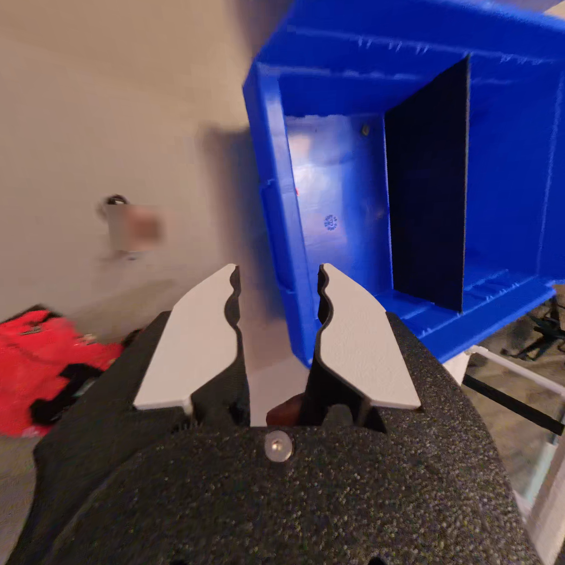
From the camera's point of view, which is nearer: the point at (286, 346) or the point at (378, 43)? the point at (378, 43)
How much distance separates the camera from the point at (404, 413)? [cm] 6 centimeters
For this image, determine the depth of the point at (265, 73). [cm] 14 centimeters
